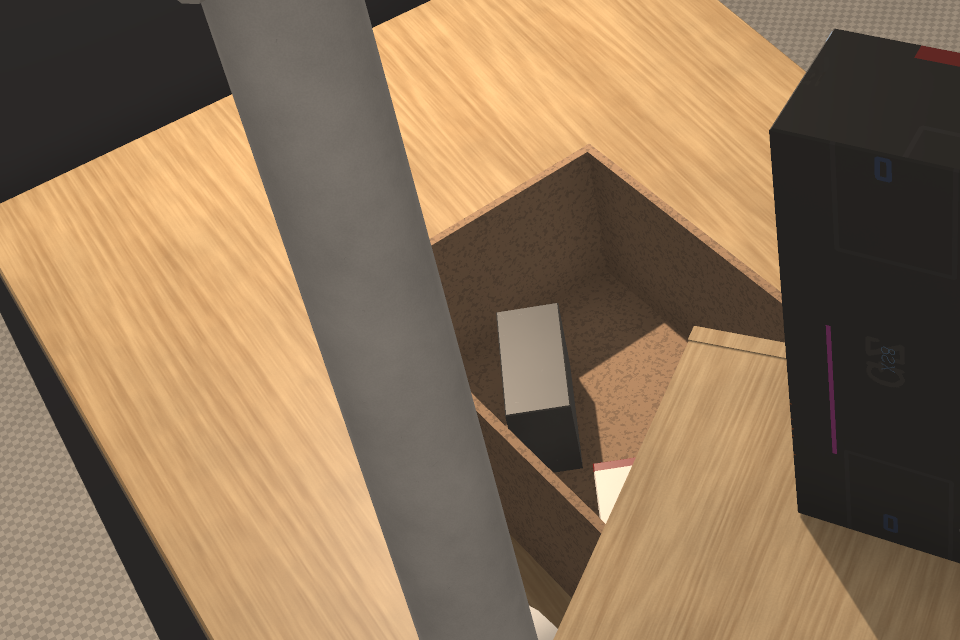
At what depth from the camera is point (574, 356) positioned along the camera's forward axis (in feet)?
4.50

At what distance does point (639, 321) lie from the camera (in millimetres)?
1384

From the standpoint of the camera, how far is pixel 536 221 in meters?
1.35

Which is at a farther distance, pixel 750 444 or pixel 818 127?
pixel 750 444

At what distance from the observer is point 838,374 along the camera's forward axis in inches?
28.77

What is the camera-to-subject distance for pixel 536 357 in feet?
4.22

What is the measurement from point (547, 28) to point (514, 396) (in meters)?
0.48

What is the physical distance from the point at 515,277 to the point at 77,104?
0.44 m

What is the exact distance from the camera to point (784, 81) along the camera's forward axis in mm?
1545

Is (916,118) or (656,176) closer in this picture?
(916,118)

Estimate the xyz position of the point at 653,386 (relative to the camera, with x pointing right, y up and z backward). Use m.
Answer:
(0.120, -0.046, -1.339)

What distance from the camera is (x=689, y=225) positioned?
1275mm

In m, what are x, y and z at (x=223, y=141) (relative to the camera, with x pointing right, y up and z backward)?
(-0.213, 0.148, -1.609)

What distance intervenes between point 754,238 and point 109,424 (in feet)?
1.61

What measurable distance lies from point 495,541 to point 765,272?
52.3 centimetres

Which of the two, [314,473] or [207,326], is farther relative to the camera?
[207,326]

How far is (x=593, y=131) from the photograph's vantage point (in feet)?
5.05

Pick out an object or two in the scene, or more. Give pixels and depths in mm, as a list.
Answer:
- box [539,385]: 1270 mm
